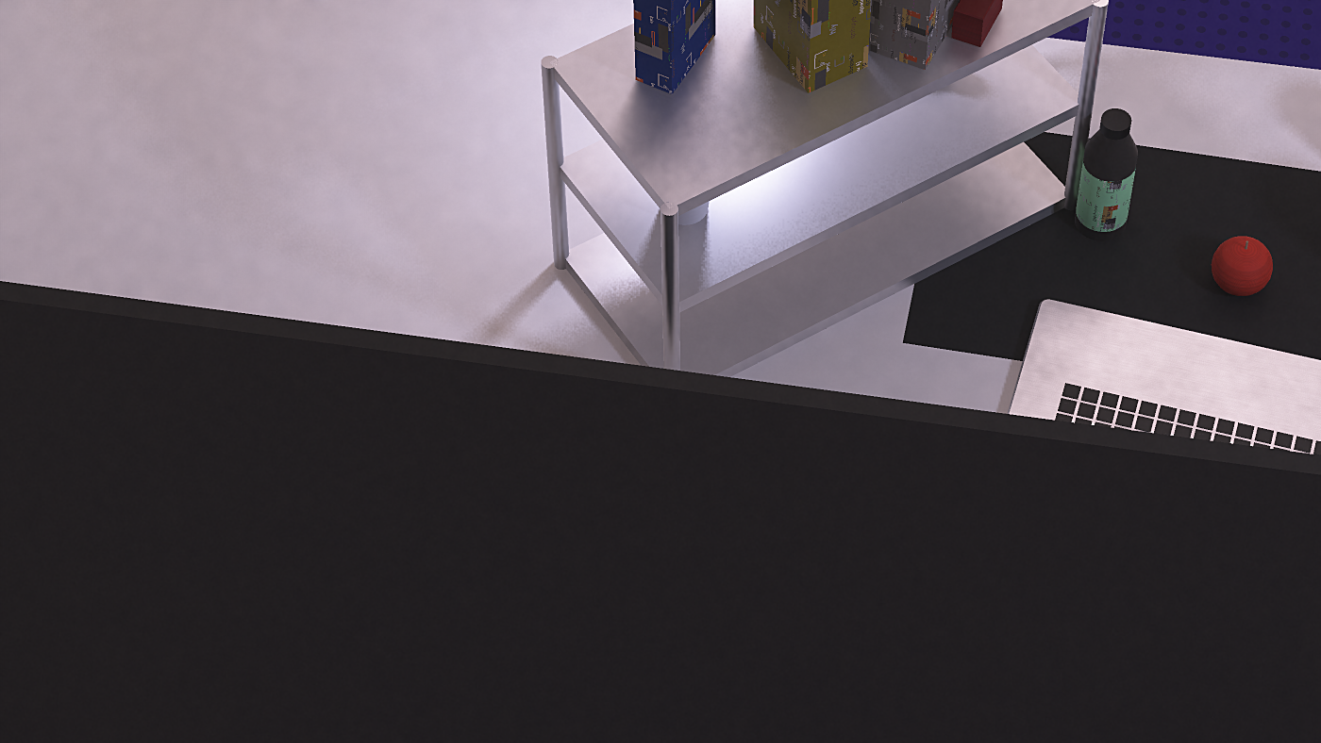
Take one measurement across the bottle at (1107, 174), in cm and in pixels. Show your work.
True size ≈ 5.2 cm
Edge pixels: (1081, 170), (1133, 178)
Size in pixels = √((1133 - 1081)² + (178 - 170)²) = 53 px
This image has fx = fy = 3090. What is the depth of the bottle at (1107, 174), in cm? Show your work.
Depth = focal length × true size / size in pixels = 3090 × 5.2 / 53 = 303.2 cm
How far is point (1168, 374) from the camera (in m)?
3.04
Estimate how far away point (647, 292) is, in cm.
310.3
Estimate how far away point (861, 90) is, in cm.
288.1
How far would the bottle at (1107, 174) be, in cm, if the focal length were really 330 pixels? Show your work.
Depth = focal length × true size / size in pixels = 330 × 5.2 / 53 = 32.4 cm
